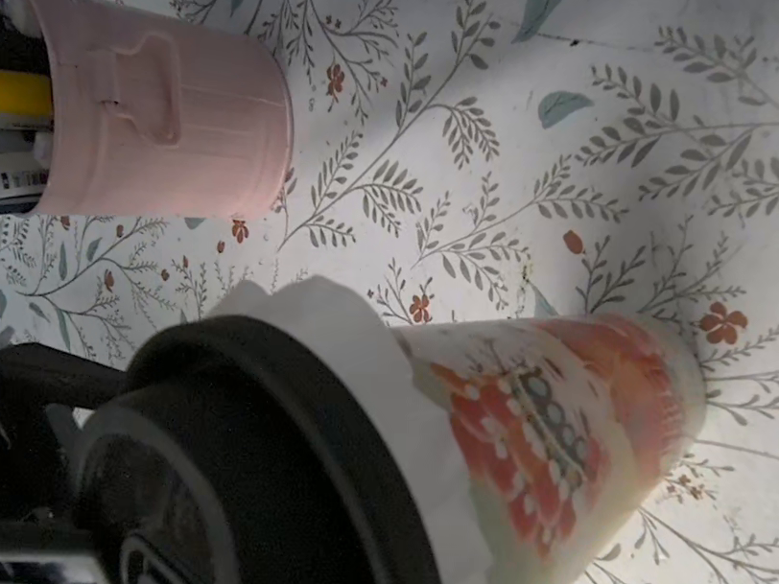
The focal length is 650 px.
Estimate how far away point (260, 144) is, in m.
0.333
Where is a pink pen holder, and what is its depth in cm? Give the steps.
Position in the image: (170, 97)
Opposite edges: (52, 93), (289, 99)
Span in the image = sqrt((289 - 52)^2 + (99 - 93)^2) = 237 px
Physical span: about 11.4 cm
Depth = focal length * physical span / span in the image = 650 * 11.4 / 237 = 31.3 cm
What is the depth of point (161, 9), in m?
0.396
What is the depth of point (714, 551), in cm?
24.3
